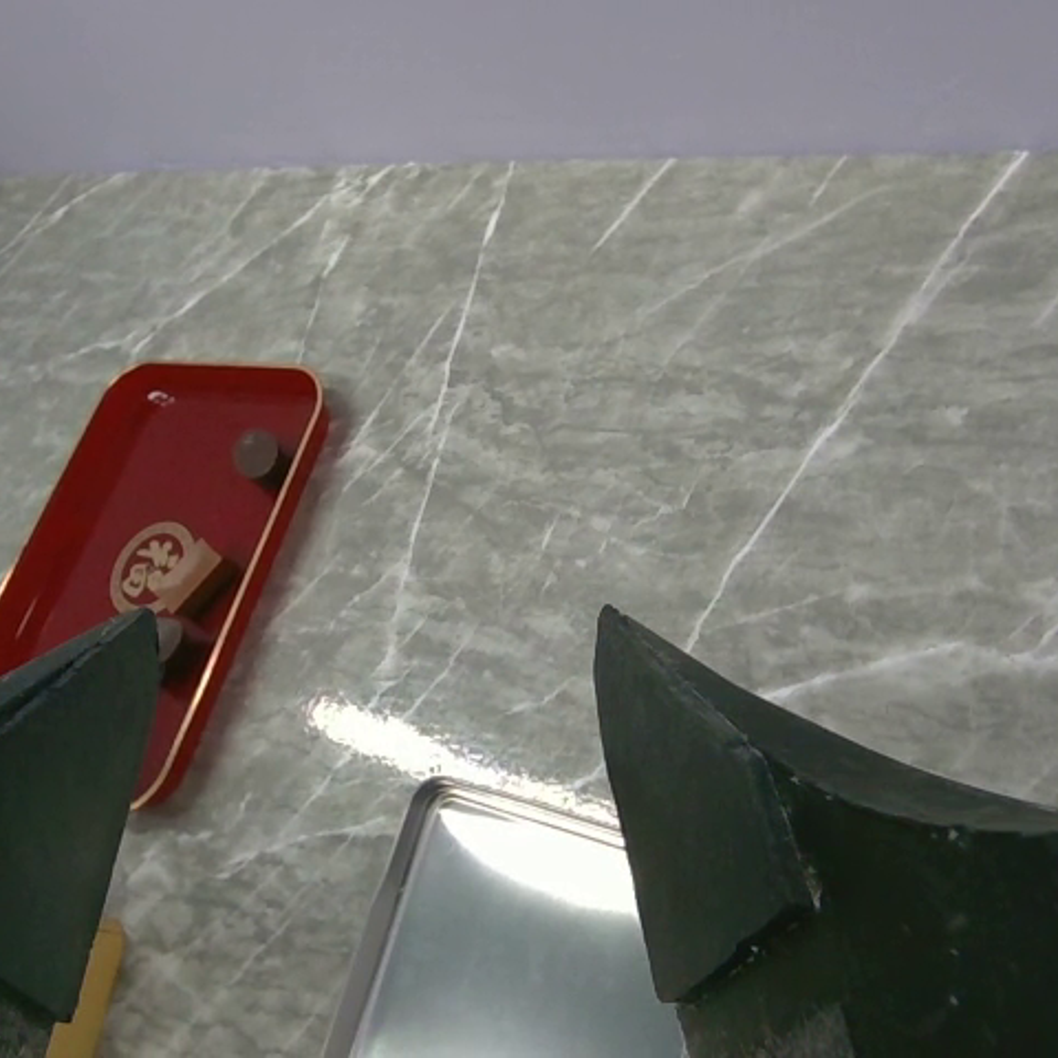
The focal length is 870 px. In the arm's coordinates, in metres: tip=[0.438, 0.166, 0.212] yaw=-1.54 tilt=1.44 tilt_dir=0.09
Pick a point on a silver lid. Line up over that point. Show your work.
Silver lid: at (541, 926)
Spot straight below the gripper: (634, 843)
Error right in the picture ~ -0.036 m
Error up in the picture ~ -0.025 m
Picture right, in the arm's axes = (cos(yaw), sin(yaw)) = (cos(-1.54), sin(-1.54)) = (0.031, -1.000)
Picture up, in the arm's axes = (-sin(yaw), cos(yaw)) = (1.000, 0.031)
Move = error right * picture right + error up * picture up = -0.036 * (0.031, -1.000) + (-0.025) * (1.000, 0.031) = (-0.026, 0.035) m
Goal = tip + move = (0.438, 0.166) + (-0.026, 0.035) = (0.412, 0.201) m
Distance to move = sqrt((-0.026)**2 + 0.035**2) = 0.044 m
Lined up before the move (within 0.02 m)? 0.044 >= 0.02, so no
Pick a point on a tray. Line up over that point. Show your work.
Tray: at (100, 508)
Spot straight below the gripper: (634, 843)
Error right in the picture ~ -0.283 m
Error up in the picture ~ 0.210 m
Picture right, in the arm's axes = (cos(yaw), sin(yaw)) = (cos(-1.54), sin(-1.54)) = (0.031, -1.000)
Picture up, in the arm's axes = (-sin(yaw), cos(yaw)) = (1.000, 0.031)
Move = error right * picture right + error up * picture up = -0.283 * (0.031, -1.000) + 0.210 * (1.000, 0.031) = (0.201, 0.290) m
Goal = tip + move = (0.438, 0.166) + (0.201, 0.290) = (0.639, 0.456) m
Distance to move = sqrt(0.201**2 + 0.290**2) = 0.353 m
Lined up before the move (within 0.02 m)? 0.353 >= 0.02, so no
